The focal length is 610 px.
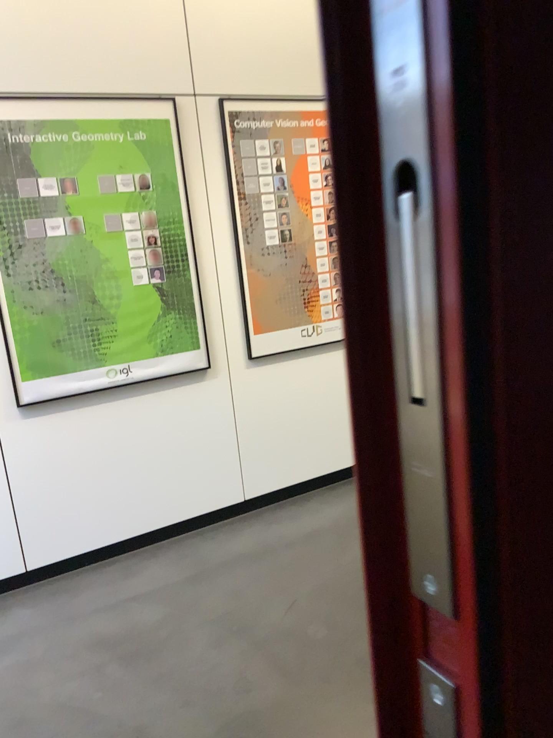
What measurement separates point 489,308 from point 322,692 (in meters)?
2.00

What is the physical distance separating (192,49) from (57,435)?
1.91 meters

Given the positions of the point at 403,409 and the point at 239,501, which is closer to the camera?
the point at 403,409

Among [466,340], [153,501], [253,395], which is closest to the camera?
[466,340]

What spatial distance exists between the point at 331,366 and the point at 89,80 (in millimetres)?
1885

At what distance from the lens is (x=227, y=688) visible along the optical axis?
202cm

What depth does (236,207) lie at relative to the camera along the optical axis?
3.08 m

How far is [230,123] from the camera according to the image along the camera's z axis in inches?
118

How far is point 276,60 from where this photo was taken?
308cm

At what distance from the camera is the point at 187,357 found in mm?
3037

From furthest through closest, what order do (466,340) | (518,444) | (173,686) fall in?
(173,686) > (466,340) > (518,444)

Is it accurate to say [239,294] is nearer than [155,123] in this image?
No

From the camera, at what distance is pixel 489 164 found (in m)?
0.25

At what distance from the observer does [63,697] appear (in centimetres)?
205

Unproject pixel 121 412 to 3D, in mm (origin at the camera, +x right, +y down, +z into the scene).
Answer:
(-741, 246, 2939)

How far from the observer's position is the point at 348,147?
252 mm

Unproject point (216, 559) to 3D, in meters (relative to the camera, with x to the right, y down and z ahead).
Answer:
(-0.28, 0.93, 2.86)

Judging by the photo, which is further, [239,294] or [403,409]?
[239,294]

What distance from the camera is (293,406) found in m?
3.43

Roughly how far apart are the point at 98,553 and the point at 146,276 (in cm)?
136

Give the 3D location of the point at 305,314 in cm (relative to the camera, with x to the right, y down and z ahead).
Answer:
(17, -26, 337)

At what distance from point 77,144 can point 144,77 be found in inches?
17.7

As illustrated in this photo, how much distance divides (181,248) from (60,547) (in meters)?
1.53
